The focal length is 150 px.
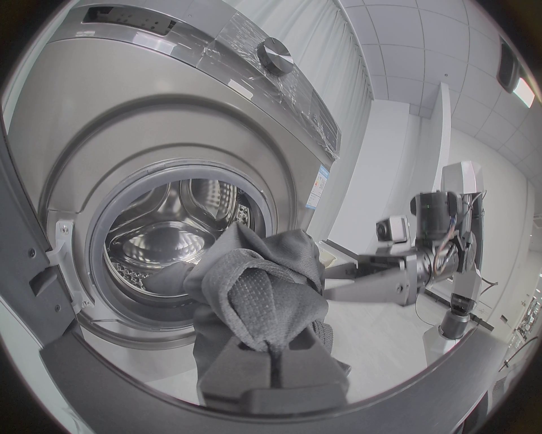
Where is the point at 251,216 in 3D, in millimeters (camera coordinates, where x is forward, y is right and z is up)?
(328, -43, 2)

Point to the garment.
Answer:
[266,288]

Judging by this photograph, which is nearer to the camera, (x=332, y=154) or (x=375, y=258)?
(x=375, y=258)

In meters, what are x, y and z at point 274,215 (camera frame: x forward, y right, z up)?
(0.297, 0.007, 0.003)

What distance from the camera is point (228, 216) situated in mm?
581

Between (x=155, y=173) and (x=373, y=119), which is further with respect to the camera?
(x=373, y=119)

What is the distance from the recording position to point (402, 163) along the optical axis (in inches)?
71.55

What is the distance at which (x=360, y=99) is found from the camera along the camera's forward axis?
1.563 m

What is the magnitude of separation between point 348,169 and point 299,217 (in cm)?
215.8

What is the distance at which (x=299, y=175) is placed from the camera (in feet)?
0.947

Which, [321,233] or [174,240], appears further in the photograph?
[321,233]

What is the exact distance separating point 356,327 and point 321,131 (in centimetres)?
110.1

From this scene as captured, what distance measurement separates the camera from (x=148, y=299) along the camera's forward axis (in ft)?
0.725

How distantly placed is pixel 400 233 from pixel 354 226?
2.425 m

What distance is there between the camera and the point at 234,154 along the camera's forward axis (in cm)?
18.9

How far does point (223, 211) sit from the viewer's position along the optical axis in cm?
55.9

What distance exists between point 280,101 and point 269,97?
20 millimetres

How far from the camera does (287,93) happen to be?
0.581ft
